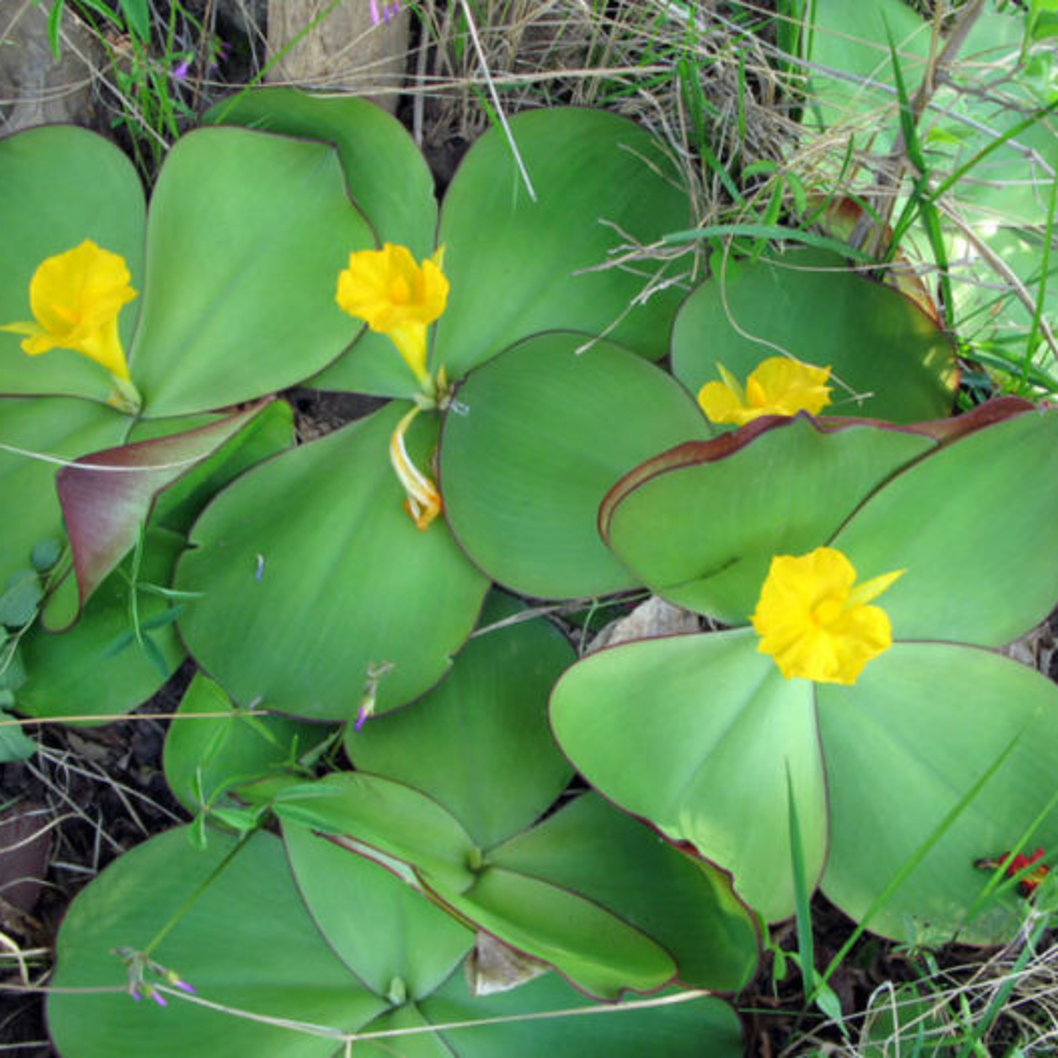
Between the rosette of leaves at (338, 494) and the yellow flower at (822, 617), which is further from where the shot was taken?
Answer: the rosette of leaves
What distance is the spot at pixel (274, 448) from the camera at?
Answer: 27.4 inches
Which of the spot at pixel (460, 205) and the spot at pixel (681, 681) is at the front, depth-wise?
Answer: the spot at pixel (681, 681)
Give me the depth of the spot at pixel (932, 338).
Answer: 26.2 inches
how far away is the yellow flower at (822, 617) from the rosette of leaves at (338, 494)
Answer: 9.3 inches
